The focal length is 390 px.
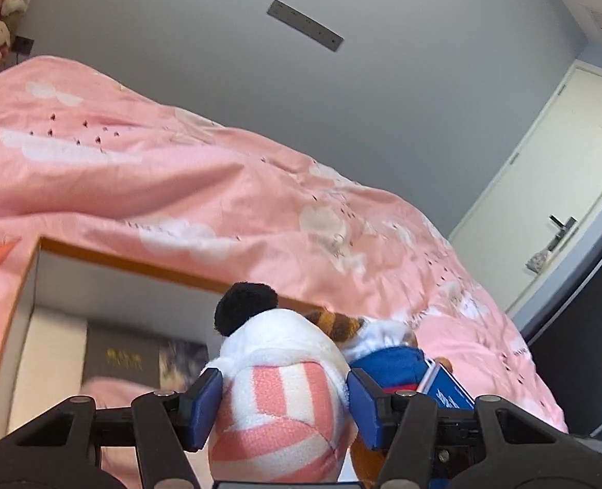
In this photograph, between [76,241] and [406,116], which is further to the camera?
[406,116]

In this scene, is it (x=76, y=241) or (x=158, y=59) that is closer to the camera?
(x=76, y=241)

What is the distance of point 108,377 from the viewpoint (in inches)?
11.41

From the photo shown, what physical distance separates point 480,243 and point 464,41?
1360mm

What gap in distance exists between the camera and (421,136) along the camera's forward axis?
2.262 meters

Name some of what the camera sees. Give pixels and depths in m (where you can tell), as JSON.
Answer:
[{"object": "pink quilt", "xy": [131, 172], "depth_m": 0.483}, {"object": "dark book", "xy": [121, 358], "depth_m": 0.313}, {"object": "white panda plush", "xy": [281, 353], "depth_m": 0.141}, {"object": "door", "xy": [570, 172], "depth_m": 1.992}, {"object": "box", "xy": [28, 291]}]

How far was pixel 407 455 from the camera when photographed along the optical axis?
0.068 metres

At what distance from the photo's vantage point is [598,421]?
1.407 m

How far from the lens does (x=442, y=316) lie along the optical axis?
747 mm

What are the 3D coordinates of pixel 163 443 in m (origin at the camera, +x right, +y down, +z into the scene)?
(-0.030, 0.042, 0.071)

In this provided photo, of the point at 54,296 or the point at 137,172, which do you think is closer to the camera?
the point at 54,296

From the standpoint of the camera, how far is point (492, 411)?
0.082 meters

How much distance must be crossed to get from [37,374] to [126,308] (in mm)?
109

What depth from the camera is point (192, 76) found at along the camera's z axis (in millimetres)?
1798

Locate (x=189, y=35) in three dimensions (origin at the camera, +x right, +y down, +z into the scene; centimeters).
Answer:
(-54.2, -106.4, 167.8)

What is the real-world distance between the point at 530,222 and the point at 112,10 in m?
2.676

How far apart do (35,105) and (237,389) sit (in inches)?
29.84

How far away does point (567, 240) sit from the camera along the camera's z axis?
74.50 inches
